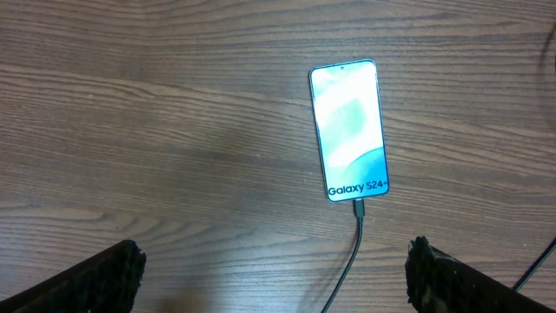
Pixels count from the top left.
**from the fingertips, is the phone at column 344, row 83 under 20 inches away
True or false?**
true

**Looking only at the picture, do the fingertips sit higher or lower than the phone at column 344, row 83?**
lower

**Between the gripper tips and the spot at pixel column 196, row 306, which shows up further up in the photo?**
the gripper tips

